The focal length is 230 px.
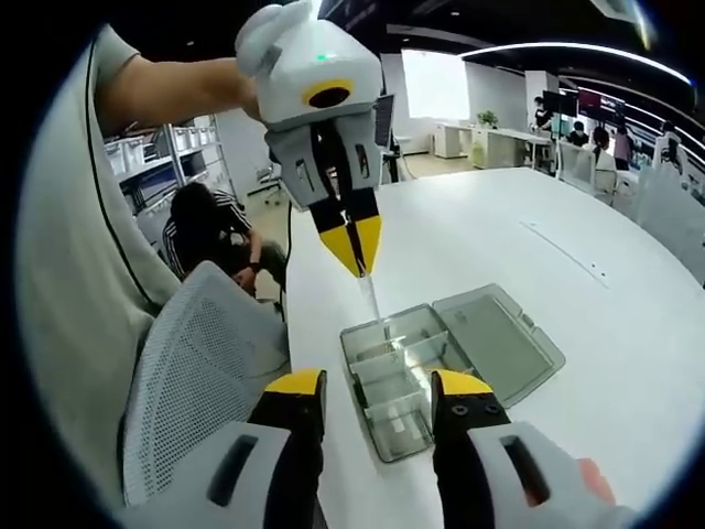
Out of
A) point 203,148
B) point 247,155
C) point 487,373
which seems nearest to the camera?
point 487,373

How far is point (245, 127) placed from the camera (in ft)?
10.444

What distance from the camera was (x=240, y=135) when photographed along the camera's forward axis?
3.232 meters

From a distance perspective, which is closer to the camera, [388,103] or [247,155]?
[388,103]

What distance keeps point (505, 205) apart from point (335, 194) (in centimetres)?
62.1

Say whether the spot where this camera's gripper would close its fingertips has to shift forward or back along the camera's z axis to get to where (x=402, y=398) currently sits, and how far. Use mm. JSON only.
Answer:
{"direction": "forward", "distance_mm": 59}

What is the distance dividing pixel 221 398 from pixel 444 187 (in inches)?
32.57

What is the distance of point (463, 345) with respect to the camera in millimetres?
253

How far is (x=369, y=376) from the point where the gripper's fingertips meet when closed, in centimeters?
14.0

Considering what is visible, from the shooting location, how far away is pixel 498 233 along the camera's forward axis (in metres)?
0.480

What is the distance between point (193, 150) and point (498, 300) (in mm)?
2534

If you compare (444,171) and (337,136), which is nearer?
(337,136)

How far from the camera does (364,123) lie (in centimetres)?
14.9

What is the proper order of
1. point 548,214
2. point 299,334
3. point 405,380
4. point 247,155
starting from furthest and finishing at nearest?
point 247,155
point 548,214
point 299,334
point 405,380

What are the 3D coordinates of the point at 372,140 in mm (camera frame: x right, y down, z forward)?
(2, -96, 157)

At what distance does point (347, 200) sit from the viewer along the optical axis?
16.7 centimetres

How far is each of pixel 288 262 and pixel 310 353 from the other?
0.844 feet

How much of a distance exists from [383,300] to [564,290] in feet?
1.086

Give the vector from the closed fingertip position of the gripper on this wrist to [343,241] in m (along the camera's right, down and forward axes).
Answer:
(-0.032, -0.075, 0.045)

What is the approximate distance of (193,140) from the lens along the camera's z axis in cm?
145.7

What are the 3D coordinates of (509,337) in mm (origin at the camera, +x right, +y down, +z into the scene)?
(179, 91, 251)

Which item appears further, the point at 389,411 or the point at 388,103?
the point at 388,103

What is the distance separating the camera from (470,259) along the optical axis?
1.366 ft

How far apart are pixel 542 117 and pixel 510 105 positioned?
1.482 m

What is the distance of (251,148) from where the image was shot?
3416mm

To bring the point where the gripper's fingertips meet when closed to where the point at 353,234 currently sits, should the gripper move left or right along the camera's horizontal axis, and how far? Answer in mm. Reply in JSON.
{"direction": "left", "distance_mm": 25}

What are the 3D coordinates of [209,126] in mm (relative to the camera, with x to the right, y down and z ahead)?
(-1850, -1627, 1812)
